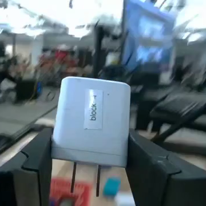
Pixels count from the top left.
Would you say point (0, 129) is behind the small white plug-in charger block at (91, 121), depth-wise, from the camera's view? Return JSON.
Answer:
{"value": true}
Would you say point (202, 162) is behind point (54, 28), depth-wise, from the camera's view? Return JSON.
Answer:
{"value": false}
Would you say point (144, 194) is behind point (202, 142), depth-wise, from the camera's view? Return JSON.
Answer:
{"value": false}
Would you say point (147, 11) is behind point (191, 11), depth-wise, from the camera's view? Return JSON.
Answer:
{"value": false}
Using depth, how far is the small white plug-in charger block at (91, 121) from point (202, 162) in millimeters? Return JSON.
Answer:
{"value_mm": 700}
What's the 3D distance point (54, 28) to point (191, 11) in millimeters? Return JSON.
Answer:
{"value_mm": 3178}
